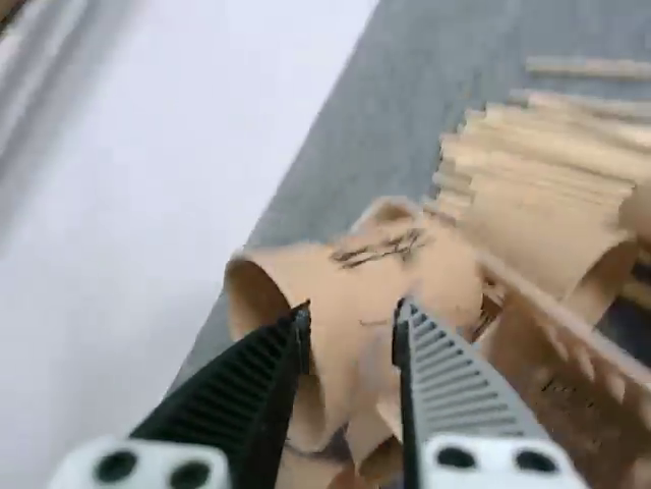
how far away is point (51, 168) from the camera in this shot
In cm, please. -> 33.0 cm
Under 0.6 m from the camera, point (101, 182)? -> yes
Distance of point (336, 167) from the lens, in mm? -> 435 mm
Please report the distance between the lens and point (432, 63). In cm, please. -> 40.9 cm
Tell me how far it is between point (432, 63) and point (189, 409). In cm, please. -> 39.3 cm
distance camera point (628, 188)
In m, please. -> 0.297 m
